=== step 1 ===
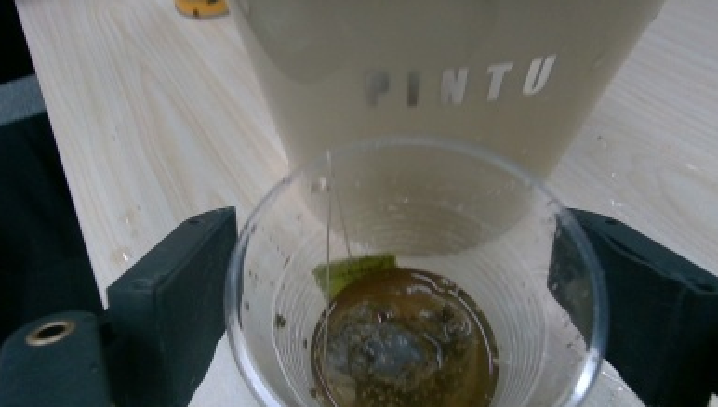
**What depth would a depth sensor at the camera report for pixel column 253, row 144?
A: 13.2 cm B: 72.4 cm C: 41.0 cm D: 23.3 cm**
D

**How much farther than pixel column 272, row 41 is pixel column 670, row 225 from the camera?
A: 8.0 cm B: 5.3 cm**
A

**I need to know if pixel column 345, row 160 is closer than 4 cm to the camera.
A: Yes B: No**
B

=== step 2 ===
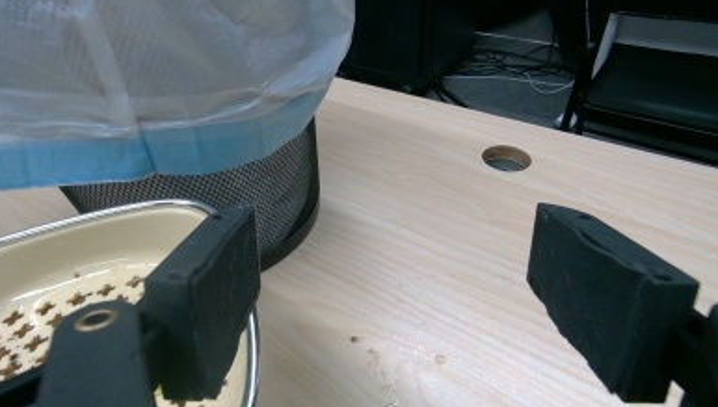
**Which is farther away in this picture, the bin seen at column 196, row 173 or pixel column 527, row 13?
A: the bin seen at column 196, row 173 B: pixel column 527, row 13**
B

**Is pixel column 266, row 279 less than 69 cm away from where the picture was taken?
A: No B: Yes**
B

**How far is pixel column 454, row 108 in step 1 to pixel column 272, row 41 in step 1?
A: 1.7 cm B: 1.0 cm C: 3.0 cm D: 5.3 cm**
D

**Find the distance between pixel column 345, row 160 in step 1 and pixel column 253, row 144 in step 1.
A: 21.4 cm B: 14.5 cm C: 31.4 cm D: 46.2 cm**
B

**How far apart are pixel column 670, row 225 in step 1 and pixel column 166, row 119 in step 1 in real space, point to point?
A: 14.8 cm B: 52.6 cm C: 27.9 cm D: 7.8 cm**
C

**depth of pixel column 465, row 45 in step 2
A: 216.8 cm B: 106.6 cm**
A

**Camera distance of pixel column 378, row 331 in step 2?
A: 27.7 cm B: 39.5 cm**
A

